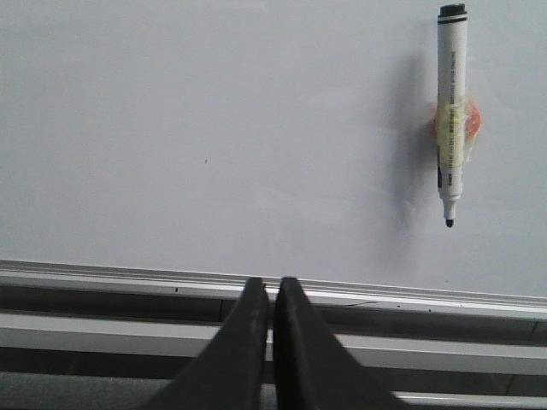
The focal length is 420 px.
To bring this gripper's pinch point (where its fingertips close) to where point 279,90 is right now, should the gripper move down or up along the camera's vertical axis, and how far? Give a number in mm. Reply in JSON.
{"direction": "up", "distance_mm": 92}

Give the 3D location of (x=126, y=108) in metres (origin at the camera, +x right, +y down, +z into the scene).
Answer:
(-0.088, -0.047, 0.253)

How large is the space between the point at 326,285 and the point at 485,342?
151 mm

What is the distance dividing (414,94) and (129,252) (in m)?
0.213

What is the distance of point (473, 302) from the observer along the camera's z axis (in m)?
0.323

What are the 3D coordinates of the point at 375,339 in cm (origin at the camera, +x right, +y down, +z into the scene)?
(8.1, 12.0, 33.6)

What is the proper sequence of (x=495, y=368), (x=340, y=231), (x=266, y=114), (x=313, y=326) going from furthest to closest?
(x=495, y=368) > (x=340, y=231) > (x=266, y=114) > (x=313, y=326)

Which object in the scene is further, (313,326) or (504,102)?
(504,102)

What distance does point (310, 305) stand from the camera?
0.310 feet

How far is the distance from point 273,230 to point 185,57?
0.125 metres

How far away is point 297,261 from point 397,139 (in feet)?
0.356

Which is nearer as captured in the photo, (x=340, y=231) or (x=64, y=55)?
(x=64, y=55)

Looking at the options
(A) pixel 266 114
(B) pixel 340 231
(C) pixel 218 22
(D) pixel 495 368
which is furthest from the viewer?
(D) pixel 495 368

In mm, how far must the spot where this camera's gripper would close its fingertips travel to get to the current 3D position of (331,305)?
208

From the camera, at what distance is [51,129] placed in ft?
0.834

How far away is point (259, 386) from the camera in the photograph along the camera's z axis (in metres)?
0.067

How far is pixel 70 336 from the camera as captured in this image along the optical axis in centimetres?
30.8

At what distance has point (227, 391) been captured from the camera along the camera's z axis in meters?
0.064

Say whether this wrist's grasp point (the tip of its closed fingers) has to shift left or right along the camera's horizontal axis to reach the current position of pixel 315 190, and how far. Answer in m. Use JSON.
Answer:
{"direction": "right", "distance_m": 0.028}

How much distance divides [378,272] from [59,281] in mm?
223

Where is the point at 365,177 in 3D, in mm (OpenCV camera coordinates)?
(61, -7, 280)

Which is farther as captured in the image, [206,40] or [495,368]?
[495,368]

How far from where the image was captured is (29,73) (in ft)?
0.793

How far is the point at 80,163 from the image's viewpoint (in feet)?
0.863

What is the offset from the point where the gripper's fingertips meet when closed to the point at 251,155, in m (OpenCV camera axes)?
(-0.014, -0.054, 0.152)

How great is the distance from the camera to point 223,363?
7.2 centimetres

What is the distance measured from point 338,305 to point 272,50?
0.610 ft
